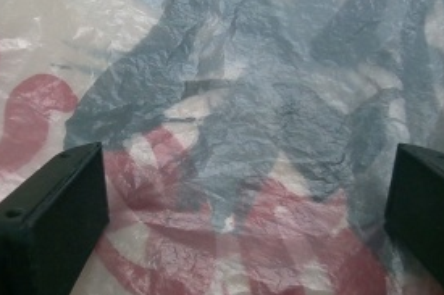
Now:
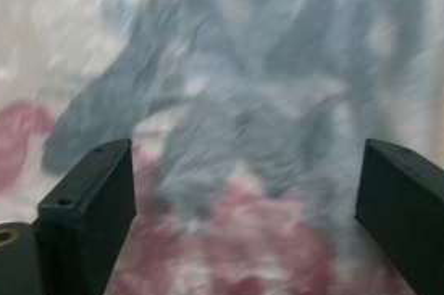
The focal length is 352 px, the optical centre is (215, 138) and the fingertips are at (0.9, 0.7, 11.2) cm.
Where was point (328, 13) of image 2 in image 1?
[381, 0]
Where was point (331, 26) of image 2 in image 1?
[385, 14]
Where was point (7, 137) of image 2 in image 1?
[26, 113]
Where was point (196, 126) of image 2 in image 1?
[234, 115]
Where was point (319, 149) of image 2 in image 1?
[370, 149]
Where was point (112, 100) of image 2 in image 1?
[141, 80]
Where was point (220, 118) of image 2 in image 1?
[261, 108]
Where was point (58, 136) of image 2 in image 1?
[83, 115]
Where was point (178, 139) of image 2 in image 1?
[214, 128]
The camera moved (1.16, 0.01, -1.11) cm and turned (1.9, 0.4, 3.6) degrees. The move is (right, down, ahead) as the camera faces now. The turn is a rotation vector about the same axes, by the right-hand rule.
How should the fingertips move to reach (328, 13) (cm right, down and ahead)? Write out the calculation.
In image 1: (381, 0)
Lens distortion: small
Without the rotation = (381, 0) rotated by (-1.9, -0.4, -3.6) degrees = (367, 4)
Shift in x = 367 - 328 = 39 px
Pixels from centre = 367 - 215 = 152 px
Depth = (focal length × move right - pixels from centre × move ahead) / shift = (352 × 1.16 - 152 × (-1.11)) / 39 = (408.32 - (-168.72)) / 39 = 577.04 / 39 = 14.8 cm
Right of the camera = (x - centre x) × depth / focal length = (328 - 215) × 14.8 / 352 = 4.8 cm
Down from the camera = (y - centre y) × depth / focal length = (13 - 138) × 14.8 / 352 = -5.3 cm
Offset = (right, down, depth) - fingertips = (4.8, -5.3, 14.8) - (0.9, 0.7, 11.2) = (3.9, -6.0, 3.6) cm
Is that point where the fingertips would close? no
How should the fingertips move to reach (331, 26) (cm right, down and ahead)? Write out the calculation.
In image 1: (385, 14)
Lens distortion: small
Without the rotation = (385, 14) rotated by (-1.9, -0.4, -3.6) degrees = (372, 17)
Shift in x = 372 - 331 = 41 px
Pixels from centre = 372 - 215 = 157 px
Depth = (focal length × move right - pixels from centre × move ahead) / shift = (352 × 1.16 - 157 × (-1.11)) / 41 = (408.32 - (-174.27)) / 41 = 582.59 / 41 = 14.2 cm
Right of the camera = (x - centre x) × depth / focal length = (331 - 215) × 14.2 / 352 = 4.7 cm
Down from the camera = (y - centre y) × depth / focal length = (26 - 138) × 14.2 / 352 = -4.5 cm
Offset = (right, down, depth) - fingertips = (4.7, -4.5, 14.2) - (0.9, 0.7, 11.2) = (3.8, -5.2, 3.0) cm
Is that point where the fingertips would close? no
